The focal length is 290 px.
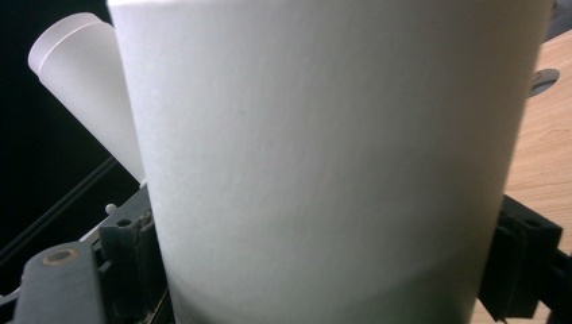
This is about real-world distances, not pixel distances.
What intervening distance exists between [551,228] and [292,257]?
57 millimetres

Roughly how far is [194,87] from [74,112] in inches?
8.49

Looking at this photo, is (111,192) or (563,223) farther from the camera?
(111,192)

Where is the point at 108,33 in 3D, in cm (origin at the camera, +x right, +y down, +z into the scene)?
(-12.4, -9.2, 20.5)

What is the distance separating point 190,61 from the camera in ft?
0.143

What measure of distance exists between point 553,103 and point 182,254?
1.253 feet

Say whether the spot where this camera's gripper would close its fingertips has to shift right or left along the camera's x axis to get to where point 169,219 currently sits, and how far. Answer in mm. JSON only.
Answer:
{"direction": "left", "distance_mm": 32}

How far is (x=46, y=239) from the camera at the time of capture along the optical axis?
1080mm

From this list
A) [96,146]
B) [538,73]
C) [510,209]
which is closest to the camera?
[510,209]

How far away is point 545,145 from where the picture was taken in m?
0.267

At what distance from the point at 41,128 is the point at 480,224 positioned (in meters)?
1.448

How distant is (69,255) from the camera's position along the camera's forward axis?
0.201 ft

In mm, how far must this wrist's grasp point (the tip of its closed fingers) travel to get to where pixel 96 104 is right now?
170

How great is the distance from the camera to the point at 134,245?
6.3cm

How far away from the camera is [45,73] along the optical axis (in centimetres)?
19.7

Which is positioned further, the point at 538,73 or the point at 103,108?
the point at 538,73

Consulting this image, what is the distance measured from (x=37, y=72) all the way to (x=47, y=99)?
122.2 centimetres

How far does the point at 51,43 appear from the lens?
0.191 metres

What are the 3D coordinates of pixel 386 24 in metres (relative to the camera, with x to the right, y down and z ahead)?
(0.014, -0.018, 0.039)

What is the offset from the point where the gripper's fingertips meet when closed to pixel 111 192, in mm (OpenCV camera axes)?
(-753, 119, 1136)

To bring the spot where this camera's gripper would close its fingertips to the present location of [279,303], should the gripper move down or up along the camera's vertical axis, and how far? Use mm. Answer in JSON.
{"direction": "down", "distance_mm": 19}

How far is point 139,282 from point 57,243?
1351mm

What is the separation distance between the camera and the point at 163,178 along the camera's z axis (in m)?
0.055

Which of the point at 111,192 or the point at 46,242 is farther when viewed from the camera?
the point at 111,192

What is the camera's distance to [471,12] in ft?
0.129

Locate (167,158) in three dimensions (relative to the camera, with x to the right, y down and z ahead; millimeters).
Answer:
(-21, -1, 52)

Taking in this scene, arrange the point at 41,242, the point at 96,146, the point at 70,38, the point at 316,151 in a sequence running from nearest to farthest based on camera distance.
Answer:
the point at 316,151 → the point at 70,38 → the point at 41,242 → the point at 96,146
